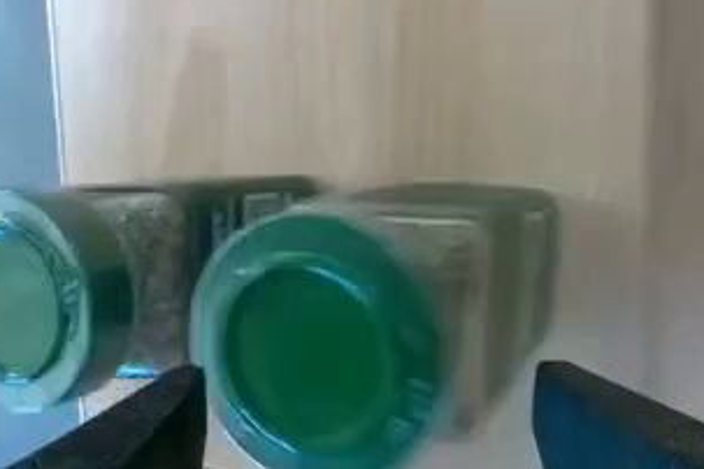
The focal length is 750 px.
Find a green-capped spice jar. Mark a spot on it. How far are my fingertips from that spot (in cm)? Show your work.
Where the fingertips would meet: pixel (376, 395), depth ~ 11.0 cm
Green-capped spice jar: pixel (66, 265), depth ~ 14.1 cm
Ahead = object depth - fingertip depth = 14.1 - 11.0 = 3.1 cm
Right of the fingertips ~ -5.5 cm
Down from the fingertips ~ -1.9 cm
Total distance = sqrt(ahead**2 + right**2 + down**2) = sqrt(3.1**2 + (-5.5)**2 + (-1.9)**2) = 6.6 cm
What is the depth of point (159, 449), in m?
0.08
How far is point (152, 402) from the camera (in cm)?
8.9
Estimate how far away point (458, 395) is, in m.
0.13
